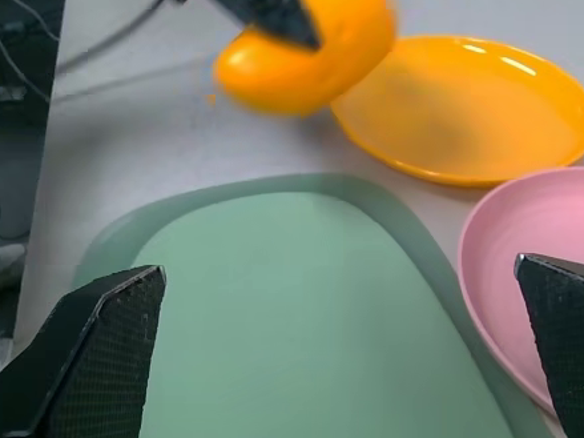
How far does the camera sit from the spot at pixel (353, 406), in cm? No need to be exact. 24 cm
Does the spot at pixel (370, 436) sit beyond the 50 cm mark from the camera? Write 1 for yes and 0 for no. 0
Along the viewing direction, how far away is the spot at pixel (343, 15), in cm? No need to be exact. 28 cm
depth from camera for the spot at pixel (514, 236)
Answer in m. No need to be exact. 0.30 m
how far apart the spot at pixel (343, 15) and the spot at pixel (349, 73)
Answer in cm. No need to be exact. 3 cm
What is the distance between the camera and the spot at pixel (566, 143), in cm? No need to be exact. 37 cm
